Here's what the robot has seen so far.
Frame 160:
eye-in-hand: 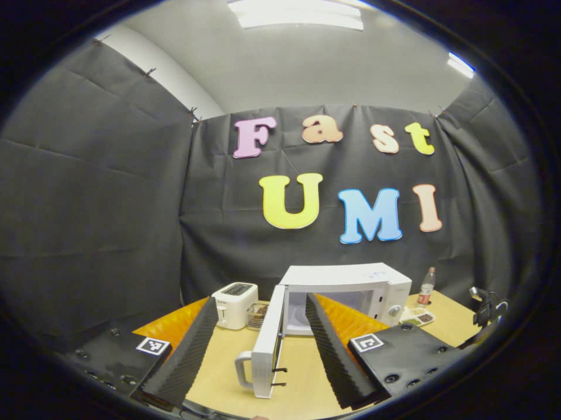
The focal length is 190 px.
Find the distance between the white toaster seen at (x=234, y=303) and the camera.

roughly 586 millimeters

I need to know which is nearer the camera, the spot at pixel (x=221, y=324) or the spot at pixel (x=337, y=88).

the spot at pixel (x=221, y=324)

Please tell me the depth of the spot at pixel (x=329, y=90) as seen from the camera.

roughly 1963 millimeters

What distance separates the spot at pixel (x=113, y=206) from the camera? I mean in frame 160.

roughly 575 millimeters

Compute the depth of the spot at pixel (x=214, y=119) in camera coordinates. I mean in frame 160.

roughly 1197 millimeters

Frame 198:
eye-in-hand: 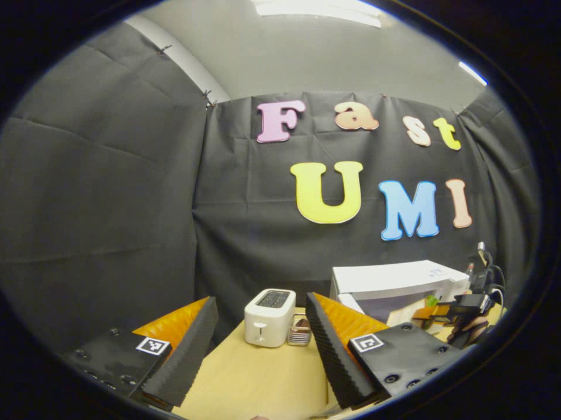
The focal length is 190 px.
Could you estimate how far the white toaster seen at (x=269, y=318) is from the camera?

roughly 449 millimeters

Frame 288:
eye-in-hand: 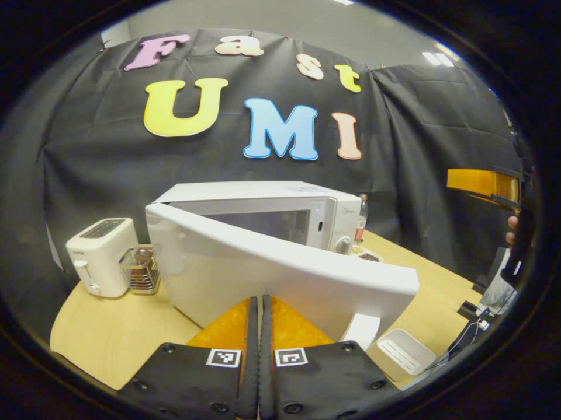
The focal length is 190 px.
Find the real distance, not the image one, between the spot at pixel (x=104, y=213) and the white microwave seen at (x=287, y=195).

roughly 695 millimeters

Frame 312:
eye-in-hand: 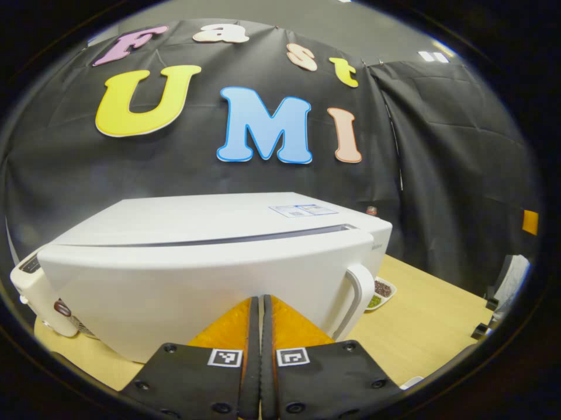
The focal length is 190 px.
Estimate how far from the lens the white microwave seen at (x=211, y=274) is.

roughly 118 millimeters

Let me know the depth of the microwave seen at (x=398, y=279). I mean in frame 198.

roughly 438 millimeters

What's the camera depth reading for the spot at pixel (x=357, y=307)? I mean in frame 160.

roughly 582 millimeters

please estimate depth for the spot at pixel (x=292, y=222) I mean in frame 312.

roughly 213 millimeters

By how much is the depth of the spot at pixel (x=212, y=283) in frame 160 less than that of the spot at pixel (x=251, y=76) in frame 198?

825 millimeters

